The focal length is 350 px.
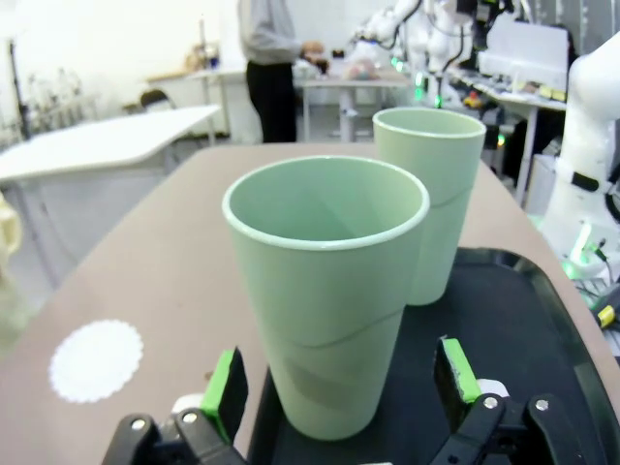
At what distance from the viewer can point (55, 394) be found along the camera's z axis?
0.747ft

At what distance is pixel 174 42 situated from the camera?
392.9 centimetres

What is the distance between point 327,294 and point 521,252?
0.343m

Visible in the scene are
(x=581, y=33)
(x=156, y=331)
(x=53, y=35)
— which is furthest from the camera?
(x=53, y=35)

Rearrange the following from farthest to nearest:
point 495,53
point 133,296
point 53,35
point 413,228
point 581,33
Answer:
point 53,35 → point 581,33 → point 495,53 → point 133,296 → point 413,228

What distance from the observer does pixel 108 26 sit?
12.201ft

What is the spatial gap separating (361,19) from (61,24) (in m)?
4.344

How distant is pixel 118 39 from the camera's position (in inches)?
151.35

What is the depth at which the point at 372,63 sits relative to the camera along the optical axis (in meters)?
1.772

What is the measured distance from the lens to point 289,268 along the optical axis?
11.9cm

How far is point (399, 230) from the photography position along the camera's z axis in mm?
120

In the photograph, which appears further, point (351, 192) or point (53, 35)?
point (53, 35)

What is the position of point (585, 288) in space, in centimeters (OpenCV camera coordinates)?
(49.2, 8.7, 48.9)

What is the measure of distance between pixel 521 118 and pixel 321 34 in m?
2.941

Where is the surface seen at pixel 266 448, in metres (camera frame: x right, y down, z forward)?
(-0.027, 0.133, 0.197)

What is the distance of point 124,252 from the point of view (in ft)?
1.367

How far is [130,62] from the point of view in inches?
159.88

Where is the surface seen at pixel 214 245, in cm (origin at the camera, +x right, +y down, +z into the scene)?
(-11.3, 0.8, 41.6)

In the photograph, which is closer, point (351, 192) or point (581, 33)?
point (351, 192)

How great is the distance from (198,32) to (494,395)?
15.933 feet

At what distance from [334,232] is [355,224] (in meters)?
0.013

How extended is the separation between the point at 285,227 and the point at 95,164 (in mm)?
870

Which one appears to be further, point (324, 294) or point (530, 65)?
point (530, 65)
